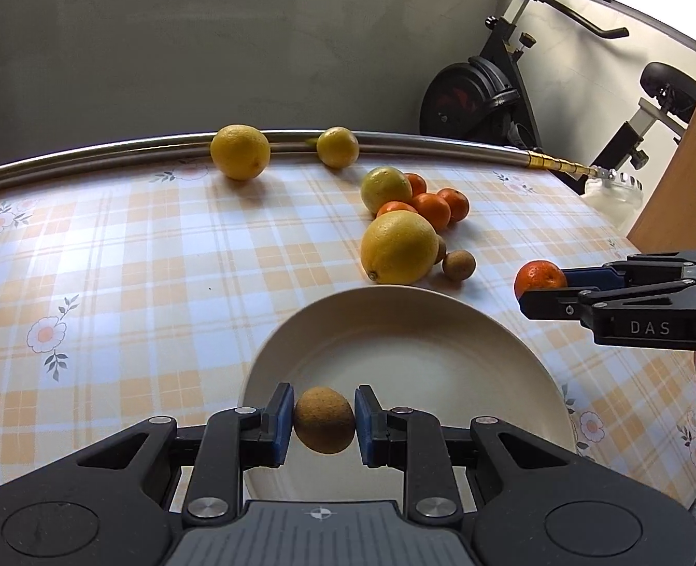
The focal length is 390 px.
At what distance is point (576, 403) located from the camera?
0.819ft

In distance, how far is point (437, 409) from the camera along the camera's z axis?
223 millimetres

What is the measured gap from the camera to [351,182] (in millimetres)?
411

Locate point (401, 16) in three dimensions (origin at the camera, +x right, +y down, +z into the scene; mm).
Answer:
(223, -1022, 1228)

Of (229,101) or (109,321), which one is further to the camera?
(229,101)

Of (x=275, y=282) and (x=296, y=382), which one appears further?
(x=275, y=282)

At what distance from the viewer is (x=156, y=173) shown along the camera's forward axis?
0.360 m

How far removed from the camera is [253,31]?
1.102 m

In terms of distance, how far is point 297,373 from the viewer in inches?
8.42

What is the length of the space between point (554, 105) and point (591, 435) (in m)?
1.363

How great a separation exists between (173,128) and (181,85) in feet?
0.566

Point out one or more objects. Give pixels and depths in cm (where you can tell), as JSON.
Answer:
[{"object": "large lemon", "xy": [399, 247], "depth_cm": 26.8}, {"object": "small brown fruit", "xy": [441, 249]}]

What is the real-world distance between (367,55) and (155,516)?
156.0cm

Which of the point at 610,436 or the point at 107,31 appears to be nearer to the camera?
the point at 610,436

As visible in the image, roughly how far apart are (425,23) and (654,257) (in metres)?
1.471

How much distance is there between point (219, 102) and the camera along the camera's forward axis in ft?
4.079

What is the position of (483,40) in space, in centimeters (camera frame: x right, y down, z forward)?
(60.6, -106.0, 138.6)

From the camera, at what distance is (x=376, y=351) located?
0.245 metres
